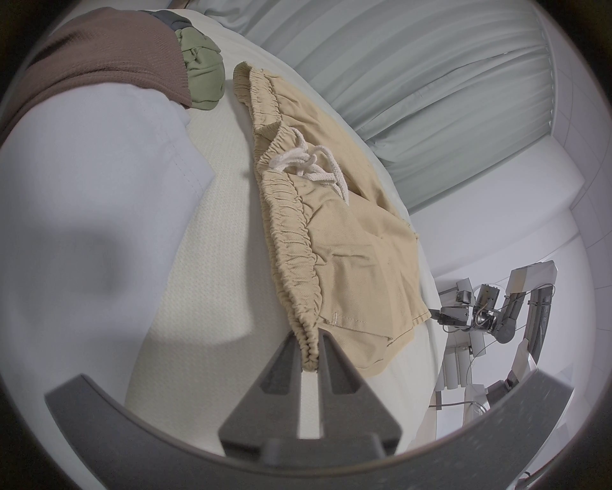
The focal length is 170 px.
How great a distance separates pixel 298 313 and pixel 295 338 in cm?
1.3

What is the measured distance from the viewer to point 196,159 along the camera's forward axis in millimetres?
78

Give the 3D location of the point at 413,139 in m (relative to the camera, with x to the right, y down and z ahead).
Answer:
(0.898, -0.881, 1.073)

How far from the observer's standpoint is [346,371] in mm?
56

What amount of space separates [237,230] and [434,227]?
7.549 ft

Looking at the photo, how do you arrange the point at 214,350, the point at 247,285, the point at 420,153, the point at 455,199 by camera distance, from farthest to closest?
the point at 455,199 → the point at 420,153 → the point at 247,285 → the point at 214,350

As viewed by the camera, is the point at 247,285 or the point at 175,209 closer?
the point at 175,209

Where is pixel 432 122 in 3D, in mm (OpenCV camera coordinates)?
(1007, -974, 912)

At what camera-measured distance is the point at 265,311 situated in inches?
3.56

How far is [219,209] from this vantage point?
96 millimetres

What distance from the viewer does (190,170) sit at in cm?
7.4

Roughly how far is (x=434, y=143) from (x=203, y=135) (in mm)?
1754

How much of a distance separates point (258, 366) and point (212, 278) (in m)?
0.053

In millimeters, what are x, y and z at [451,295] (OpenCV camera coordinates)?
(1985, 687, 1739)

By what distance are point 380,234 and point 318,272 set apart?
0.623 ft

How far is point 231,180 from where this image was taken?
0.109 metres

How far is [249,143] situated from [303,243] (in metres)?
0.114

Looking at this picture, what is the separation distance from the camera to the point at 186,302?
0.065 meters

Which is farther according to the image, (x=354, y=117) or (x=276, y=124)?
(x=354, y=117)

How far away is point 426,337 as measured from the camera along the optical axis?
0.324 meters

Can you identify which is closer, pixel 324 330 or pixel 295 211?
pixel 324 330

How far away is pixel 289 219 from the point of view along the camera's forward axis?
10.8cm

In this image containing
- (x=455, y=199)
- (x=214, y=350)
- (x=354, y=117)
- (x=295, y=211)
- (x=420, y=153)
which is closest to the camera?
(x=214, y=350)
